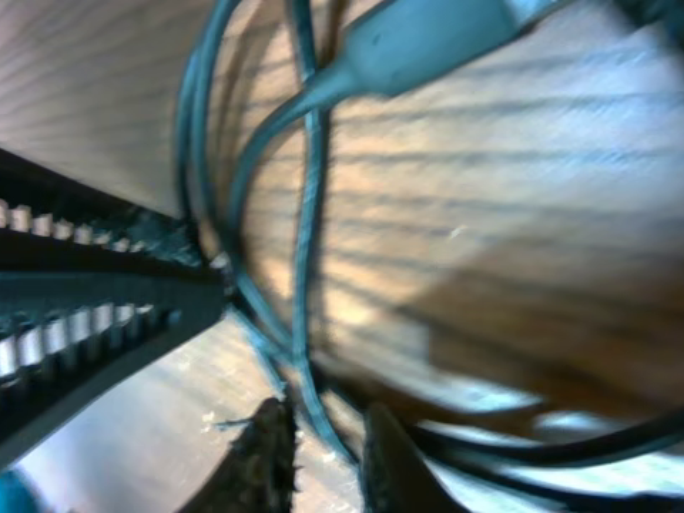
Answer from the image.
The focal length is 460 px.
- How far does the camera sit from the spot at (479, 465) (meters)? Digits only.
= 0.105
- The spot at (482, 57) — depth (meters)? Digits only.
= 0.075
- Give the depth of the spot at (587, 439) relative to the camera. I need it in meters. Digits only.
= 0.087
